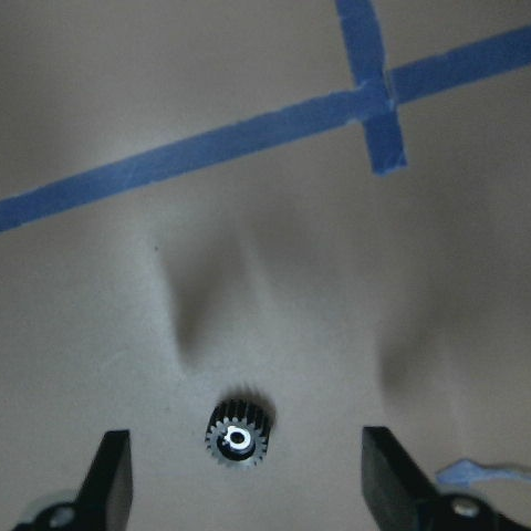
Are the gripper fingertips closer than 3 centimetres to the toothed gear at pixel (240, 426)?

yes

